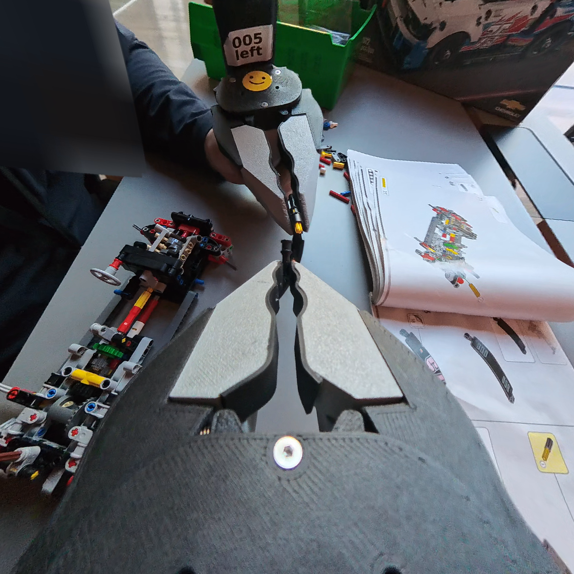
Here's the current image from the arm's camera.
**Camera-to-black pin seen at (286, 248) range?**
0.153 m

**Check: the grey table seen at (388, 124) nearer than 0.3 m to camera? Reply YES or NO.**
NO

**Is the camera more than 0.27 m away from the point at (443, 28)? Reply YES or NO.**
YES

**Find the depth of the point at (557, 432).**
0.206 m

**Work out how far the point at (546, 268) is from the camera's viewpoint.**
0.244 m

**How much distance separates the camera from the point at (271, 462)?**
0.048 m

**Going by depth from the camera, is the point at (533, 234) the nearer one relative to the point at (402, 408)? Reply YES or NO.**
NO

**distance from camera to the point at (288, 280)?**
0.137 m

